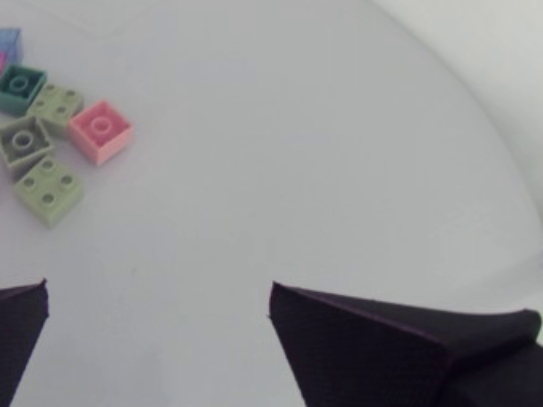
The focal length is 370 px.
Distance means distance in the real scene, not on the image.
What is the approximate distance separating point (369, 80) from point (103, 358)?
406mm

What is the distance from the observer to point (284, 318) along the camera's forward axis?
100 mm

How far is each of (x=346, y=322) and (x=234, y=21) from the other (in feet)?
1.20

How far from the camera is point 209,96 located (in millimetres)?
292

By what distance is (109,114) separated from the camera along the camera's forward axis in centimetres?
22.1

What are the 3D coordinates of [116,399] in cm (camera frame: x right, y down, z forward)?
(-7.8, 11.0, 16.7)

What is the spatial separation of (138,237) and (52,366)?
3.75 inches

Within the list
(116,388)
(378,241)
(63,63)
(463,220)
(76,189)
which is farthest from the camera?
(463,220)

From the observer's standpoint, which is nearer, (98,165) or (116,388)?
(116,388)

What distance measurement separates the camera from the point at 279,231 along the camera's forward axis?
0.27m

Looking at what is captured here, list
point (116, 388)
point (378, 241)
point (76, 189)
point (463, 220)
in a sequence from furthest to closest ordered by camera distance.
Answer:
point (463, 220)
point (378, 241)
point (76, 189)
point (116, 388)

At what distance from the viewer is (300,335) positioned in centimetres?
9.2

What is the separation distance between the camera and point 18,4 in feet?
0.82

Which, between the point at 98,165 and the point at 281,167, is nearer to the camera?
the point at 98,165

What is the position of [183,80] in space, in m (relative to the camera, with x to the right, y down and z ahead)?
(-0.070, -0.104, 0.288)

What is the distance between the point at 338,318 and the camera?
76 mm

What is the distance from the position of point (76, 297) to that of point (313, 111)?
10.37 inches

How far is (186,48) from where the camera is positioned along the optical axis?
0.31 meters

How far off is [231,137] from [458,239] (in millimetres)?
279

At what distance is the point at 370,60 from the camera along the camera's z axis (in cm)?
45.6

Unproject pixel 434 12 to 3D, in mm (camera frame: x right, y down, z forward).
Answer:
(322, -330, 551)

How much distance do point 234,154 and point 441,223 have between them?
0.24 m

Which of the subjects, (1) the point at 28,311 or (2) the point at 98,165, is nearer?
(1) the point at 28,311
